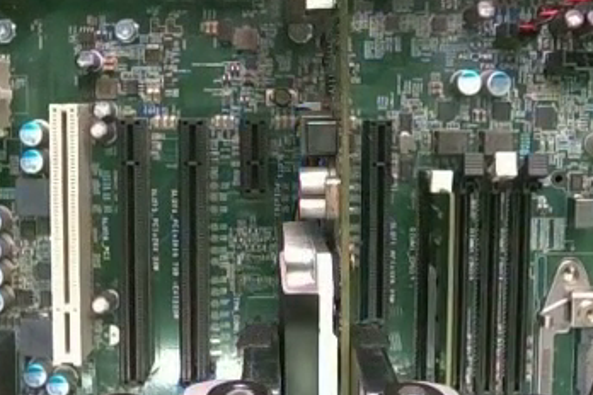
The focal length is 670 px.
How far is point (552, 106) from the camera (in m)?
0.23
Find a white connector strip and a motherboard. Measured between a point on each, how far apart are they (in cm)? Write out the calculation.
White connector strip: pixel (72, 181), depth ~ 21.7 cm
Motherboard: pixel (568, 191), depth ~ 22.9 cm
Difference in the image plane ~ 16.6 cm
Depth difference = 22.9 - 21.7 = 1.2 cm
Straight-line distance = sqrt(difference in the image plane**2 + depth difference**2) = sqrt(16.6**2 + 1.2**2) = 16.6 cm
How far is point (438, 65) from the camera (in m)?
0.23
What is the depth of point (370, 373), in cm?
12.5
